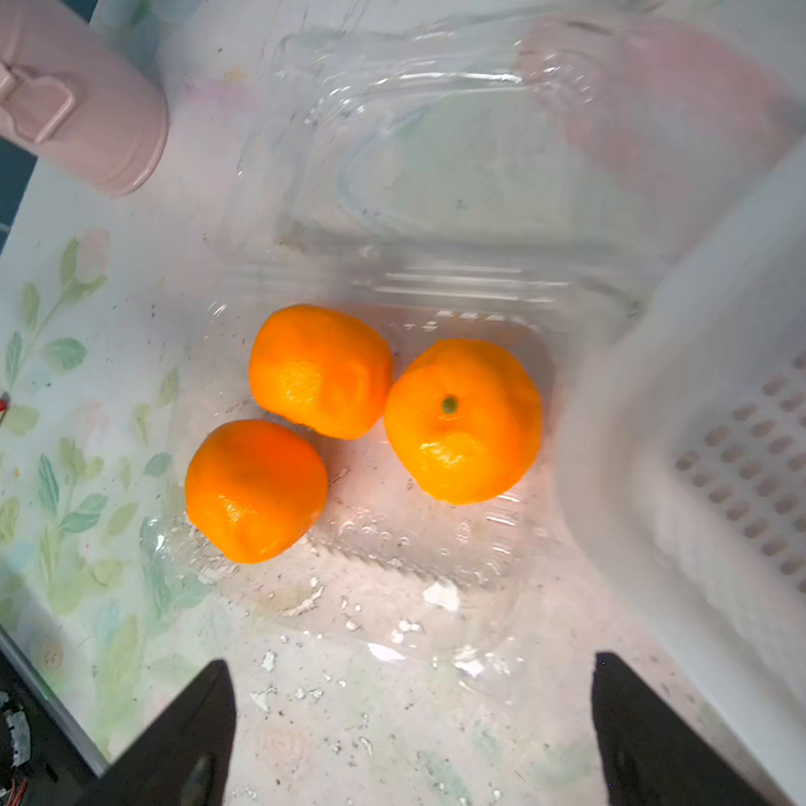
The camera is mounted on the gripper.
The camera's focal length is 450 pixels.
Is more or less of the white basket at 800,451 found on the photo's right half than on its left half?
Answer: more
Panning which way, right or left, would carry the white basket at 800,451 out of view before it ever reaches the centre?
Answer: left
